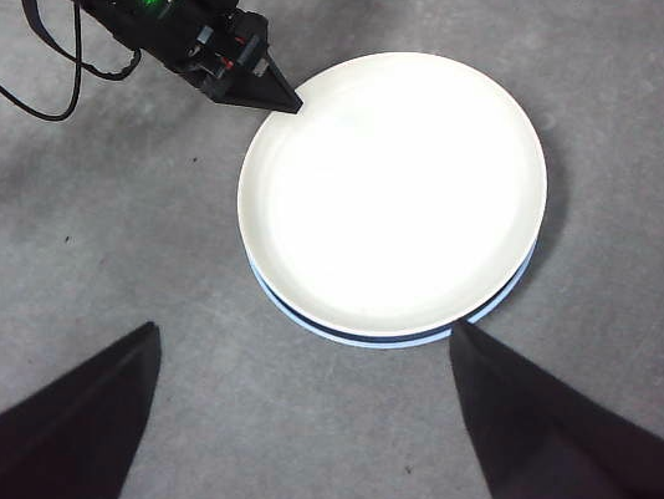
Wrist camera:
Input: How far back from the lens is the white plate seen at (392,199)? Use a full sentence.
Output: Along the camera's viewing axis, the white plate seen at (392,199) is 397 millimetres out.
Input: Is the white plate seen at (392,199) to the gripper's left or to its right? Use a full sentence.
Output: To reach the white plate seen at (392,199), the hand has to go right.
